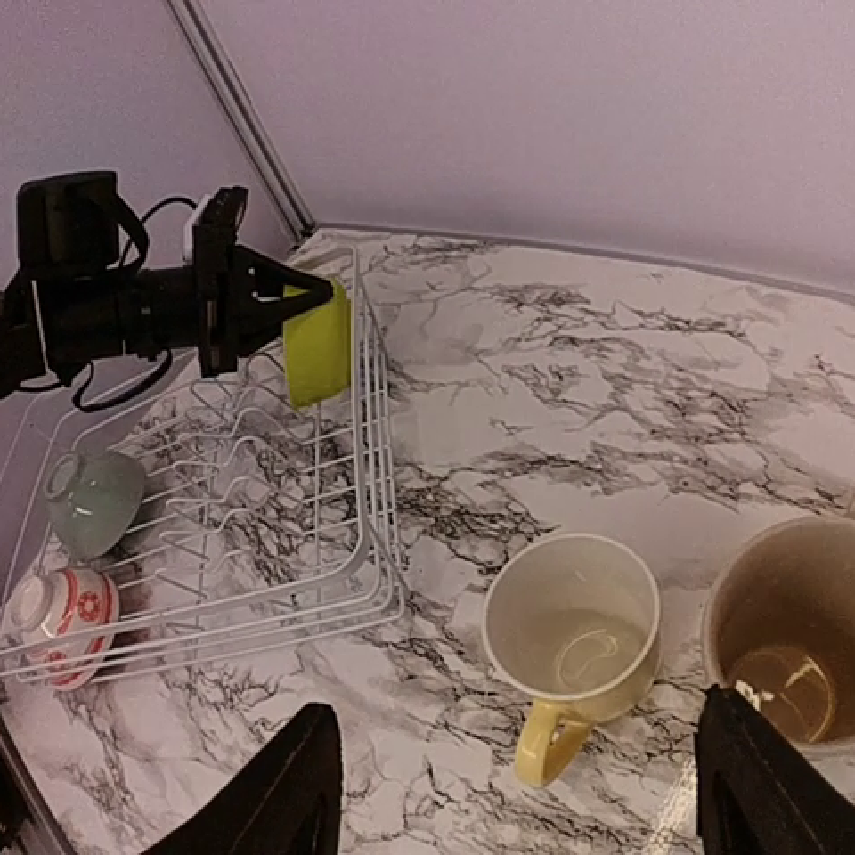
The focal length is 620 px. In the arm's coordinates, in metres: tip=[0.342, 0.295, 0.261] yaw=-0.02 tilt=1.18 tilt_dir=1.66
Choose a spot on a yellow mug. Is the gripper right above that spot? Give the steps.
Yellow mug: pixel (570, 618)
Going straight down, the gripper lands at: (629, 817)
Offset right in the picture: about -0.021 m
Offset up in the picture: about 0.110 m
Picture right, in the arm's axes = (cos(yaw), sin(yaw)) = (cos(-0.02), sin(-0.02)) = (1.000, -0.020)
Picture up, in the arm's axes = (-sin(yaw), cos(yaw)) = (0.020, 1.000)
Move = offset right * picture right + offset up * picture up = -0.021 * (1.000, -0.020) + 0.110 * (0.020, 1.000) = (-0.019, 0.110) m
Goal = tip + move = (0.342, 0.295) + (-0.019, 0.110) = (0.323, 0.405) m
Length of the move = sqrt((-0.019)^2 + 0.110^2) = 0.112 m
Lined up (within 0.02 m)? 0.112 >= 0.02, so no
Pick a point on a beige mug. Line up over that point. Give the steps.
Beige mug: pixel (820, 615)
Going straight down, the gripper lands at: (629, 817)
Offset right in the picture: about 0.105 m
Offset up in the picture: about 0.075 m
Picture right, in the arm's axes = (cos(yaw), sin(yaw)) = (cos(-0.02), sin(-0.02)) = (1.000, -0.020)
Picture up, in the arm's axes = (-sin(yaw), cos(yaw)) = (0.020, 1.000)
Move = offset right * picture right + offset up * picture up = 0.105 * (1.000, -0.020) + 0.075 * (0.020, 1.000) = (0.106, 0.073) m
Goal = tip + move = (0.342, 0.295) + (0.106, 0.073) = (0.448, 0.368) m
Length of the move = sqrt(0.106^2 + 0.073^2) = 0.129 m
Lined up to begin with (within 0.02 m)? 0.129 >= 0.02, so no
